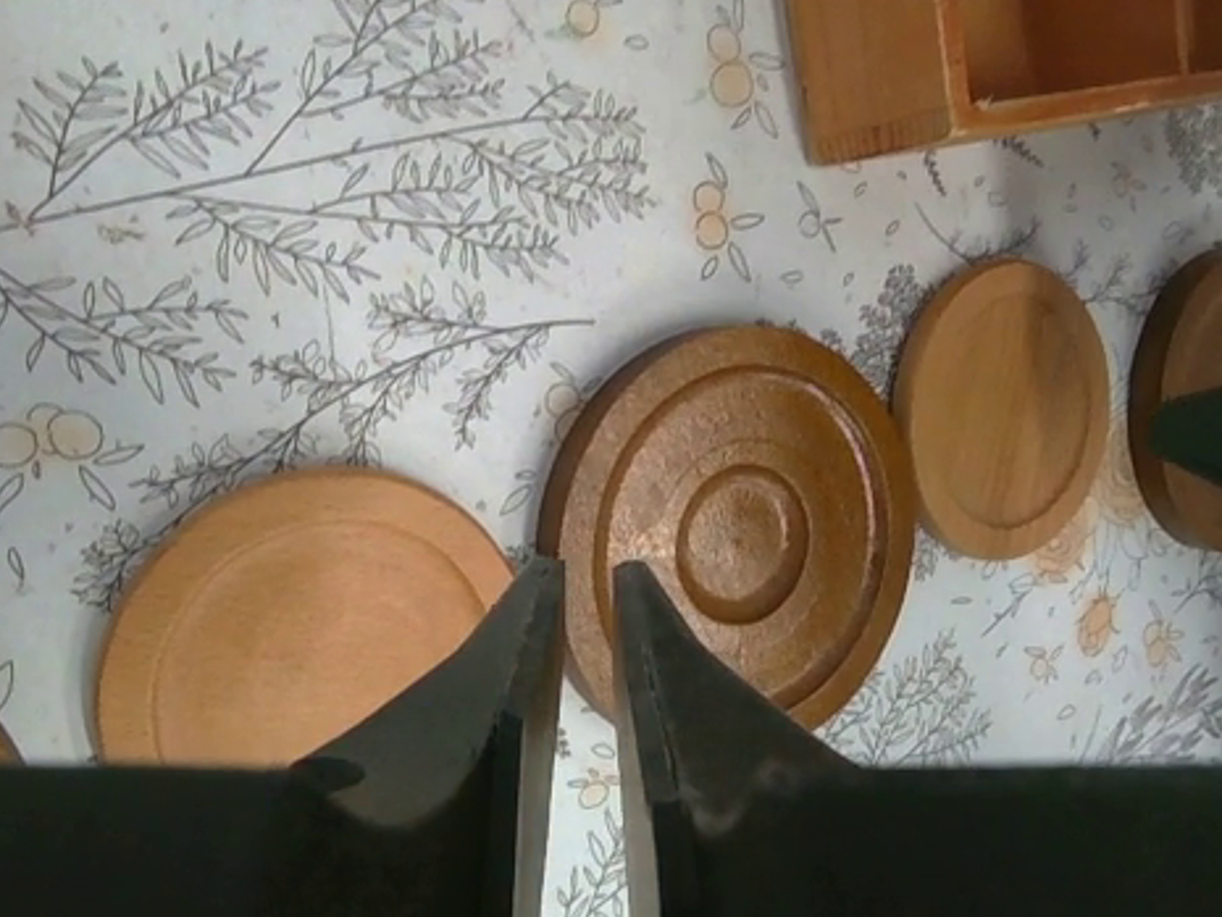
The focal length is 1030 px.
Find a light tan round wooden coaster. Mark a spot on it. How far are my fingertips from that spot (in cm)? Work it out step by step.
Where the fingertips would meet: pixel (583, 576), depth: about 14.9 cm
Light tan round wooden coaster: pixel (319, 589), depth: about 20.7 cm
Forward = object depth - fingertip depth = 20.7 - 14.9 = 5.8 cm
Right of the fingertips: about -5.5 cm
Down from the fingertips: about 1.0 cm
Straight-line distance = sqrt(forward^2 + right^2 + down^2) = sqrt(5.8^2 + (-5.5)^2 + 1.0^2) = 8.1 cm
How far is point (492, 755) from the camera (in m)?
0.079
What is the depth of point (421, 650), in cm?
21.9
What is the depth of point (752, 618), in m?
0.260
